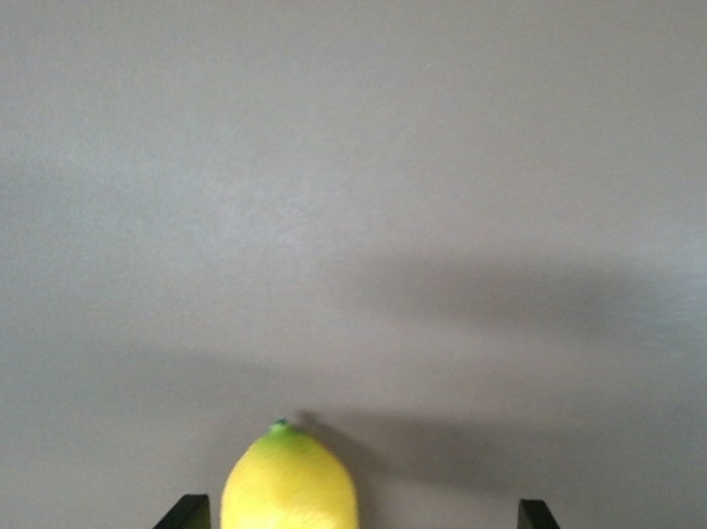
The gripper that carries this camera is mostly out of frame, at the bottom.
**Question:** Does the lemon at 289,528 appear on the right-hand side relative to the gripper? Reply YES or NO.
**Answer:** NO.

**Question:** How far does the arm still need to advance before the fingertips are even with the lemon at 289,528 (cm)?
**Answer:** About 4.9 cm.

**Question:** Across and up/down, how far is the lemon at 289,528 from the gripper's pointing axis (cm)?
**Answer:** Left 3.5 cm, down 2.5 cm.

